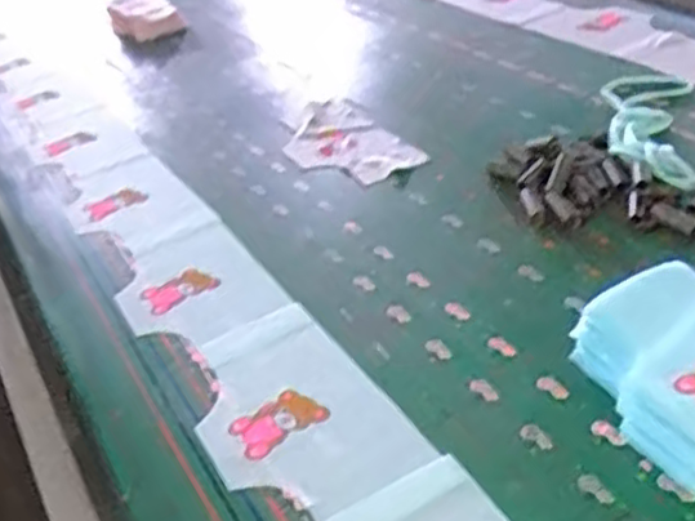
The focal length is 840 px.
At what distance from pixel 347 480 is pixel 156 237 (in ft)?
1.79

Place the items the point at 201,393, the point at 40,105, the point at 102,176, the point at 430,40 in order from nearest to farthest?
1. the point at 201,393
2. the point at 102,176
3. the point at 430,40
4. the point at 40,105

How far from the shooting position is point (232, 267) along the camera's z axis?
1.07 metres

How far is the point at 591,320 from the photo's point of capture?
2.553 feet

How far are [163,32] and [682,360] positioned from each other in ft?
5.47

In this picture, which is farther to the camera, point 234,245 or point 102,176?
point 102,176

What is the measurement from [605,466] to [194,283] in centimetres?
54.9

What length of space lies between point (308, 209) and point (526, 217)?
31.4 cm

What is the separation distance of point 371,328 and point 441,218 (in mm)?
227

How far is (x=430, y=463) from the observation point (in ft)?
2.42

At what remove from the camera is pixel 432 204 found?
1.11m

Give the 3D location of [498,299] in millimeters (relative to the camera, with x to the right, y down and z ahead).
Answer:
(167, 43, 924)

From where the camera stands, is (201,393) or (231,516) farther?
(201,393)

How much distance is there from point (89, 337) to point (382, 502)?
44.8 cm

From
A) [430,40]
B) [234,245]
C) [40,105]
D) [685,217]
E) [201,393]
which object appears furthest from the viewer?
[40,105]

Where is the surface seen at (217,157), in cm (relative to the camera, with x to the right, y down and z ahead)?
(-20.7, -16.3, 134.9)

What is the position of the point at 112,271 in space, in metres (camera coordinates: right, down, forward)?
(-0.313, 0.015, 1.140)

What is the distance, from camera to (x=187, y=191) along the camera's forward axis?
1238 millimetres

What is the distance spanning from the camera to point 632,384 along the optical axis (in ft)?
2.27

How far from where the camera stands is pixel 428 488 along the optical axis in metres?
0.71

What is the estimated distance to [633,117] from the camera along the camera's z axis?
119.7cm

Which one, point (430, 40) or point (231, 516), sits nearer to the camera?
point (231, 516)

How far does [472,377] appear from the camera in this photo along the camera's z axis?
2.698 feet
